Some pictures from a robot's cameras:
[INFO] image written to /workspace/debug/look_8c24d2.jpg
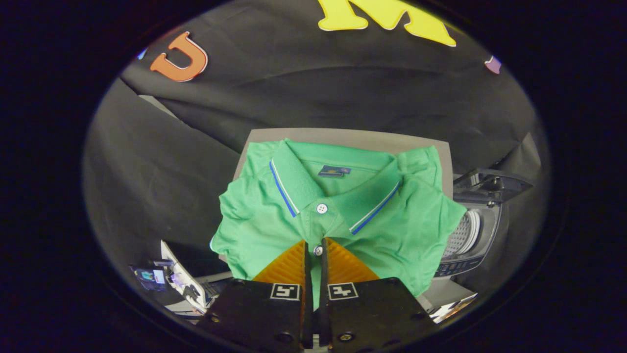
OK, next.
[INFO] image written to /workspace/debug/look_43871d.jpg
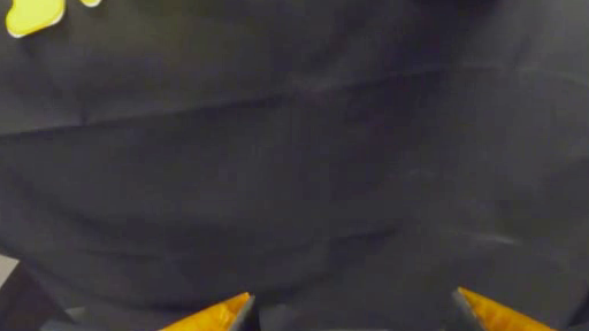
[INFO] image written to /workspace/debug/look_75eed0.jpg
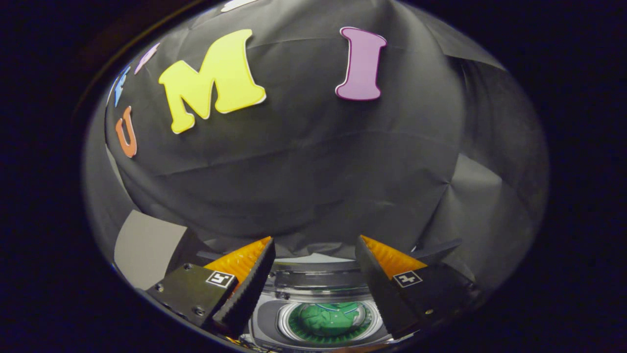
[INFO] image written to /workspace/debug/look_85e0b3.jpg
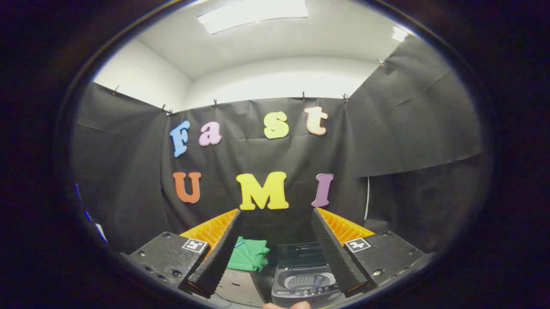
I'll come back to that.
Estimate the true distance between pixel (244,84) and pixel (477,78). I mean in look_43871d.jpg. Roughly 29.8 cm.
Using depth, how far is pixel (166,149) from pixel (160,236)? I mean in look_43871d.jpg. My estimate is 21.0 cm.
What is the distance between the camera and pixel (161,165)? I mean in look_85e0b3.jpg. Close to 94.5 cm.
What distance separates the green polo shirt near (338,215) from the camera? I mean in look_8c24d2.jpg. Maybe 17.4 cm.
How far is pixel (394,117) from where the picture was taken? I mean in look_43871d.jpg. 47.2 cm.
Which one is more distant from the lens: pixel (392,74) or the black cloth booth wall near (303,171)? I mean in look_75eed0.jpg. The more distant is the black cloth booth wall near (303,171).
